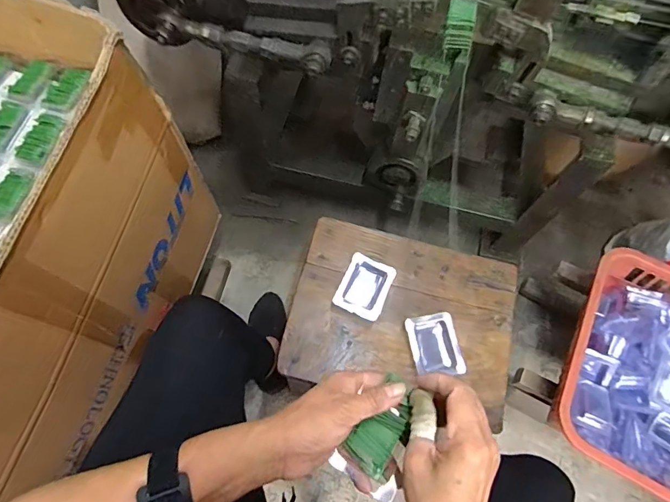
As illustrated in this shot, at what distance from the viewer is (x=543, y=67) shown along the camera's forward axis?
61.6 centimetres

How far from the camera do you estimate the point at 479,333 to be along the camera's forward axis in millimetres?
626

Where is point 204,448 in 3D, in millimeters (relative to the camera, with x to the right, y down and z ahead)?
(-98, 148, 323)

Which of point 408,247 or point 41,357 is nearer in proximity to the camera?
point 41,357

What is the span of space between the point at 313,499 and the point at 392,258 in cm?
62.1

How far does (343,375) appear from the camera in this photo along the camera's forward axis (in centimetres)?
37.2

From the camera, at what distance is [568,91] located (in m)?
0.647

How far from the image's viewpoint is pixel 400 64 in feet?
2.268

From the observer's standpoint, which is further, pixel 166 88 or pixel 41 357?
pixel 166 88

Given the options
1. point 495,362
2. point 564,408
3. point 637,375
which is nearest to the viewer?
point 495,362

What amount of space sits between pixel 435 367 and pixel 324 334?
0.159 m

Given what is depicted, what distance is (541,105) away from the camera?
0.636 metres

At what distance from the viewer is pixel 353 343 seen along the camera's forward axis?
2.001 ft

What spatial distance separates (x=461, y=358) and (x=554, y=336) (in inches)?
26.86

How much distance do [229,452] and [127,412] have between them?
0.311 m

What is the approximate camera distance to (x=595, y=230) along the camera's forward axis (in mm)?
1224

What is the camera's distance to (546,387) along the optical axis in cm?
84.7

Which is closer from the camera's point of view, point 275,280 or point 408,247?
point 408,247

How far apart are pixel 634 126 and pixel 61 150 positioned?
0.739 m

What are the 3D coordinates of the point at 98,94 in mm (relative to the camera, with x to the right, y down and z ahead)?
(-241, -160, 438)

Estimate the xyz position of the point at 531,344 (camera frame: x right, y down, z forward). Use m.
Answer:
(0.489, 0.233, 1.079)

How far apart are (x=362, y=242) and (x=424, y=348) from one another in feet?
0.600

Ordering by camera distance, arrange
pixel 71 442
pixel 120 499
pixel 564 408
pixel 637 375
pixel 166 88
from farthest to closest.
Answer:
pixel 166 88 → pixel 637 375 → pixel 564 408 → pixel 71 442 → pixel 120 499
